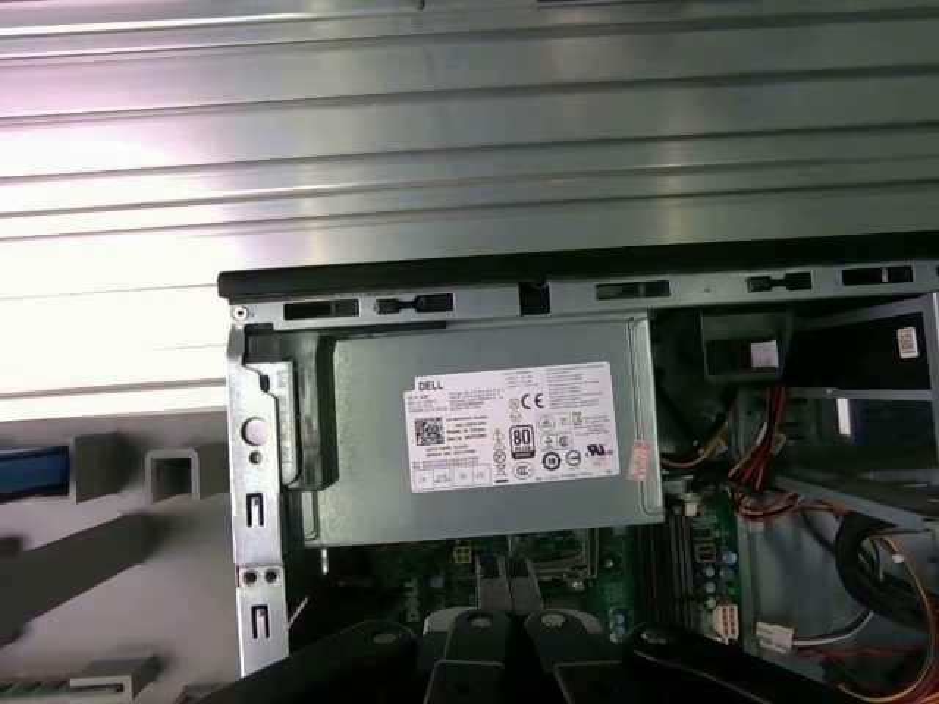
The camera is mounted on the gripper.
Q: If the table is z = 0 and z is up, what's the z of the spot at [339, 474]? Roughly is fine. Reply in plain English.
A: Relative to the table, the height of the spot at [339, 474] is 157 millimeters.
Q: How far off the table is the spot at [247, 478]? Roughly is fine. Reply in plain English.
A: Relative to the table, the height of the spot at [247, 478] is 171 millimeters.
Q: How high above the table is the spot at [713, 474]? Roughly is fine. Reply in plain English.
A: The spot at [713, 474] is 31 millimeters above the table.
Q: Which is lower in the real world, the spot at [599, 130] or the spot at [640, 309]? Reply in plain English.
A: Of the spot at [599, 130] and the spot at [640, 309], the spot at [599, 130] is lower.
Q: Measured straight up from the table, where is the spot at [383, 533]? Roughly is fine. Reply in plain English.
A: Measured up from the table, the spot at [383, 533] is at 156 millimeters.
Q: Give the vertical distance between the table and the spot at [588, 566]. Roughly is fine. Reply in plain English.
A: Relative to the table, the height of the spot at [588, 566] is 24 millimeters.
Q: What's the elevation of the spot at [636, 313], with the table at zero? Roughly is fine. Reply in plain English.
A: Measured up from the table, the spot at [636, 313] is at 160 millimeters.
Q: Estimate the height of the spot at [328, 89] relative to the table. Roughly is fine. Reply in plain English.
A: The spot at [328, 89] is 0 millimeters above the table.
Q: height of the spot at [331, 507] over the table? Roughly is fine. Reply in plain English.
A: Relative to the table, the height of the spot at [331, 507] is 157 millimeters.
